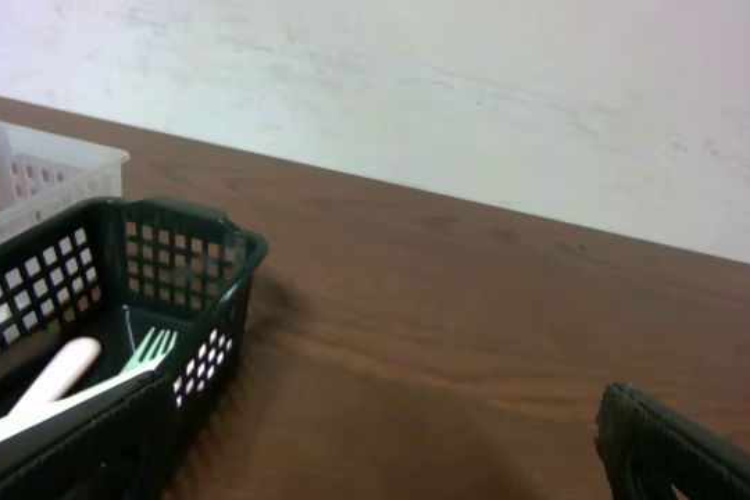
Prompt: need to line the fingers up with the black container at x=153, y=264, which way, left or right?
Response: left

Prompt: How much approach distance remains between the fingertips and the black container at x=153, y=264?
Response: 20.7 cm

